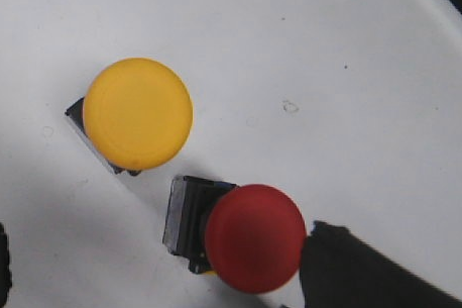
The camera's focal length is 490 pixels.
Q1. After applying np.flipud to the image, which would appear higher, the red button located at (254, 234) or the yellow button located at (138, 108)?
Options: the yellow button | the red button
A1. the red button

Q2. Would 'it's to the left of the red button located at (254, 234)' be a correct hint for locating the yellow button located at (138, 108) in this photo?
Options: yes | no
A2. yes

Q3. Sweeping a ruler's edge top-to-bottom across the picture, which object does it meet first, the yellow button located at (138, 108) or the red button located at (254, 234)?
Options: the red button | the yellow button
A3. the yellow button

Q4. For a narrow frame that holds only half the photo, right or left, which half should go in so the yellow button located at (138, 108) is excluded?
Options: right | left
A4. right

